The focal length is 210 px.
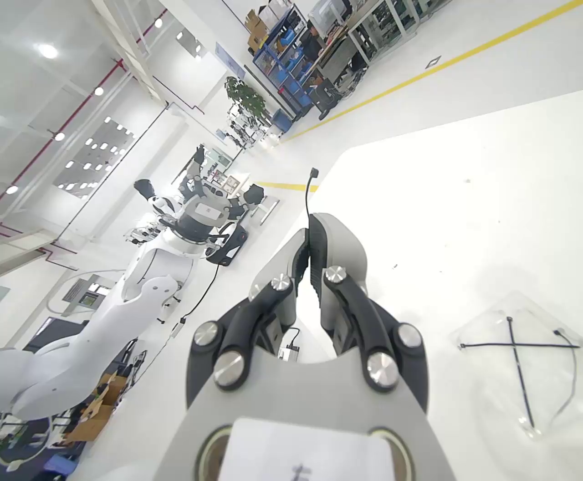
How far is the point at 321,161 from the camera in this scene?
2.733 meters

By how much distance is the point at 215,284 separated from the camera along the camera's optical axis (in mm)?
2990

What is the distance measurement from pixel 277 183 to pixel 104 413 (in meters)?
4.241

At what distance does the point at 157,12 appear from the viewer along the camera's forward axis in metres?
4.961

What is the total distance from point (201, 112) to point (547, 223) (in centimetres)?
747.1

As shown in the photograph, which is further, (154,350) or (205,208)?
(154,350)

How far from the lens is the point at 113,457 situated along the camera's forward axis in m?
2.200

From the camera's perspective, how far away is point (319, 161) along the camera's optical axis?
281.2 cm

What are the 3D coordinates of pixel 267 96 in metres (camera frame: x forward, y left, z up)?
(4.719, 0.969, 2.989)

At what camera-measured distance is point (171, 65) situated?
548.9 cm

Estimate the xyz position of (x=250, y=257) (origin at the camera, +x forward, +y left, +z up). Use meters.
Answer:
(2.649, 0.767, -0.421)

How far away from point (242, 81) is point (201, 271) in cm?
430.0

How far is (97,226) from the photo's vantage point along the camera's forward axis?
5.457 metres

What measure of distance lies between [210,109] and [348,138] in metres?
5.342

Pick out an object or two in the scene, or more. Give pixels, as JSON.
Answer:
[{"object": "thin black zip tie", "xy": [313, 174]}, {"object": "clear plastic sheet", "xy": [546, 314]}]

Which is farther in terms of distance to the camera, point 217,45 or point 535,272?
point 217,45

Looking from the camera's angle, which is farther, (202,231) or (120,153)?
(120,153)

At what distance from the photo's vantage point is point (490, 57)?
1526 mm
